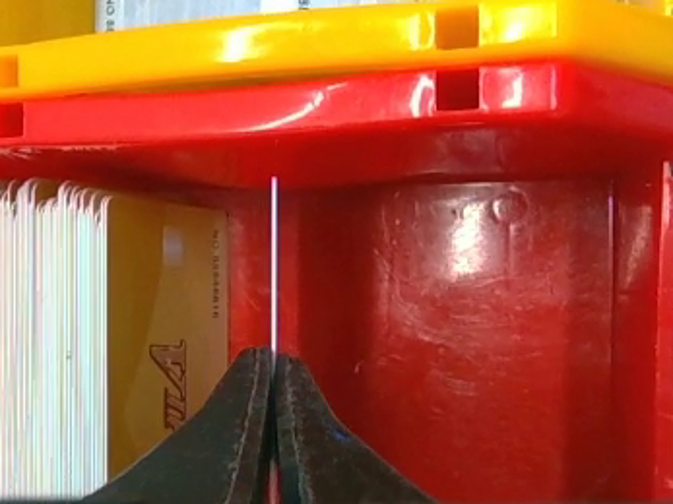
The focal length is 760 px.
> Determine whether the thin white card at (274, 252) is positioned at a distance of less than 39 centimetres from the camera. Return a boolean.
True
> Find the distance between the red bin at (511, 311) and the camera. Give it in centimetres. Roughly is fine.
Depth: 20 centimetres.
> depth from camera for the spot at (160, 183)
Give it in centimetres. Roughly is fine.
Depth: 19 centimetres.
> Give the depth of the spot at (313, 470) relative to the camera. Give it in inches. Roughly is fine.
Depth: 3 inches.
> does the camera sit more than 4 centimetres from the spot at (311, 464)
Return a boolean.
True
